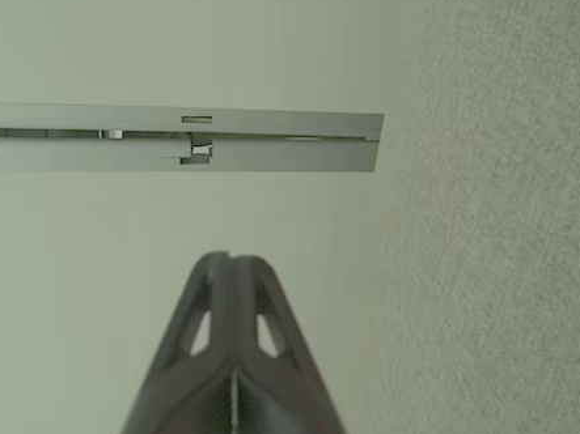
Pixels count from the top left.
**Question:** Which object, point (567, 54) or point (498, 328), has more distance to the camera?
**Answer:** point (498, 328)

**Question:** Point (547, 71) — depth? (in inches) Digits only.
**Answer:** 9.5

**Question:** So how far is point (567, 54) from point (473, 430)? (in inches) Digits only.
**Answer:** 6.7

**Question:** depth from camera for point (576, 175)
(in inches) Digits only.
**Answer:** 8.8

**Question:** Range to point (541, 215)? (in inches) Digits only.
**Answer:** 9.7

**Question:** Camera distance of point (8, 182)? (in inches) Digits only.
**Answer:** 25.7

